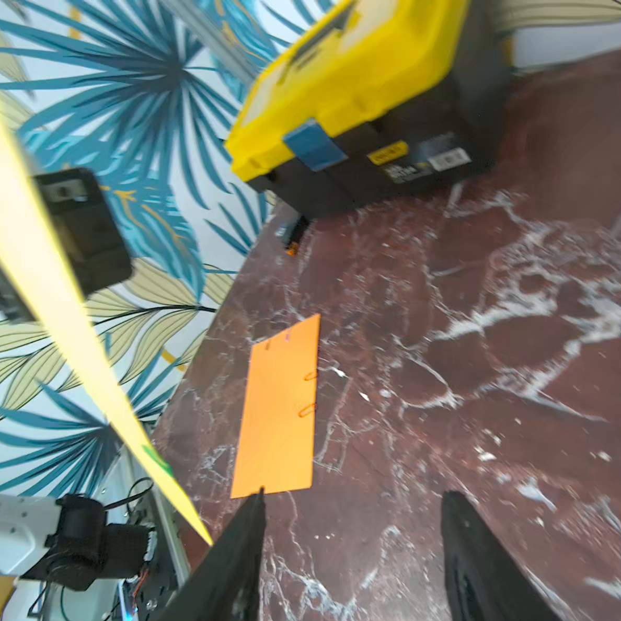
shift to point the fingers at the white barcode sticker: 112 millimetres right, 53 millimetres up
the toolbox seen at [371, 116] from gripper fingertips: 347 millimetres
alignment offset from the tool axis to the yellow tag seen at [389, 153]: 41 millimetres right, 56 millimetres up
the orange sheet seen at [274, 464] horizontal side vs hand: Left
